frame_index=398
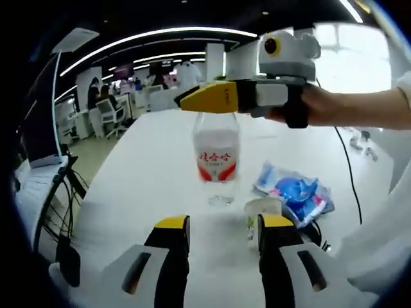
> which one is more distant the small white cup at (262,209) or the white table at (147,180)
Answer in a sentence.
Checking the small white cup at (262,209) against the white table at (147,180), the farther from the camera turns out to be the white table.
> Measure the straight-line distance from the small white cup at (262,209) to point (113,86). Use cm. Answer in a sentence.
A string stretched from the small white cup at (262,209) to point (113,86) would measure 423 cm.
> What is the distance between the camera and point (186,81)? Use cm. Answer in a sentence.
From the lens, point (186,81) is about 228 cm away.
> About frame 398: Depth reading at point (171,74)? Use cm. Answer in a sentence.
The picture puts point (171,74) at a depth of 262 cm.
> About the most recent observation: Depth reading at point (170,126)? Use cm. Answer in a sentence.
From where the picture was taken, point (170,126) is about 66 cm away.
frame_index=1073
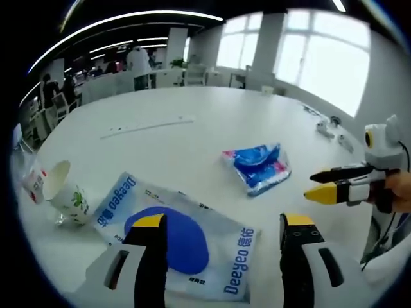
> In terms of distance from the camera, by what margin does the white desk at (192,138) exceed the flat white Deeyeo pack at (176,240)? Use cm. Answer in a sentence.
The extra depth of the white desk at (192,138) over the flat white Deeyeo pack at (176,240) is 19 cm.
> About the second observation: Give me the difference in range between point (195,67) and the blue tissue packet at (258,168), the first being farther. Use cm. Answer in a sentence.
Depth-wise, point (195,67) exceeds the blue tissue packet at (258,168) by 227 cm.
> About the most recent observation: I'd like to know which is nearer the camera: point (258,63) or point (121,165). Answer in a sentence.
Comparing point (258,63) with point (121,165), the nearer to the camera is point (121,165).
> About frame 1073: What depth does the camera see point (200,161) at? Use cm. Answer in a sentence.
Seen from the camera, point (200,161) lies at a depth of 26 cm.
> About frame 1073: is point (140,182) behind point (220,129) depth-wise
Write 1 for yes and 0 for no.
0
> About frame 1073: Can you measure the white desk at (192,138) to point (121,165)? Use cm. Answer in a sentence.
In the real scene, the white desk at (192,138) and point (121,165) are separated by 18 cm, point to point.
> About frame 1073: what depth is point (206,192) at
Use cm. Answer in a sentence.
The camera is separated from point (206,192) by 21 cm.
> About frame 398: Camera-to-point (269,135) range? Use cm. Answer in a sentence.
The distance between the camera and point (269,135) comes out to 59 cm.
